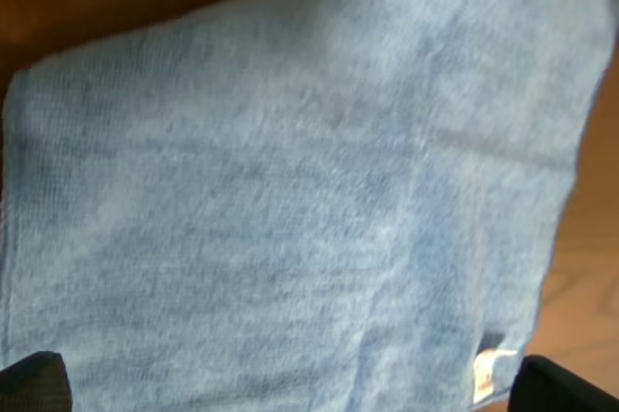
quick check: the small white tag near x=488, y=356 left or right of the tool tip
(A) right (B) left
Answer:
(A) right
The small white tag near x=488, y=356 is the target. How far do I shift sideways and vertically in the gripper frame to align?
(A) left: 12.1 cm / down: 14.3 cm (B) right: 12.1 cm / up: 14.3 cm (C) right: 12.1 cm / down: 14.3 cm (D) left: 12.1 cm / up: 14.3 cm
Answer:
(C) right: 12.1 cm / down: 14.3 cm
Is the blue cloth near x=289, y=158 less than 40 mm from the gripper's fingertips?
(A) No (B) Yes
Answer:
(A) No
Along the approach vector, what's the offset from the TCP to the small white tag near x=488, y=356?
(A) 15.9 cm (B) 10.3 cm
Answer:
(A) 15.9 cm
